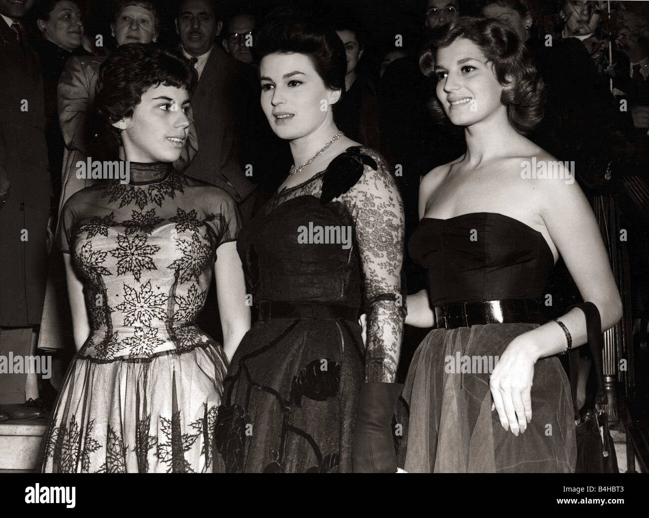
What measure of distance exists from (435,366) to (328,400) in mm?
326

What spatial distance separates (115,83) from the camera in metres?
2.33

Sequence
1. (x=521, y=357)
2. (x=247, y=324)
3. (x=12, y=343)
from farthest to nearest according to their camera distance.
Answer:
1. (x=12, y=343)
2. (x=247, y=324)
3. (x=521, y=357)

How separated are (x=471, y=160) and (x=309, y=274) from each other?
1.99 ft

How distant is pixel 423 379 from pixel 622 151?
3.95 feet

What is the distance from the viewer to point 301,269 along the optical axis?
2.06 meters

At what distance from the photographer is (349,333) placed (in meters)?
2.07

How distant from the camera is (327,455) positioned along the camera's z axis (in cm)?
200

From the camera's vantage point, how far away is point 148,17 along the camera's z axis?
281 cm

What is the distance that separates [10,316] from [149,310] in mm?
895

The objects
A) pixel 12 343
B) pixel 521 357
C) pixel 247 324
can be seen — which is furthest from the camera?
pixel 12 343

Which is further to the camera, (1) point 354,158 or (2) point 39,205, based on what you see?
(2) point 39,205

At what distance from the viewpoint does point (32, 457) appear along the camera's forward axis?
2.65m

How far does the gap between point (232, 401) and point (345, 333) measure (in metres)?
0.39

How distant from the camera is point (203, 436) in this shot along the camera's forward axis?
2180 mm

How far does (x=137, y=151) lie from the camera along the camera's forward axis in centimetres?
236

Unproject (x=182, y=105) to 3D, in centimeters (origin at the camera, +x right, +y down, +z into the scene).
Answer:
(-45, -49, 237)

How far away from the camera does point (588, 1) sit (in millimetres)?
2713

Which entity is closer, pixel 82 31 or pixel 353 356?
pixel 353 356

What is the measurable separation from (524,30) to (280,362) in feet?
4.83

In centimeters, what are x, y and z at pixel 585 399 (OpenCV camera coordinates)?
(90, 48, 255)

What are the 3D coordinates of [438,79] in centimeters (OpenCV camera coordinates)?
(35, -55, 228)

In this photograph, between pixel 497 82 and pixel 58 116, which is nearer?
pixel 497 82
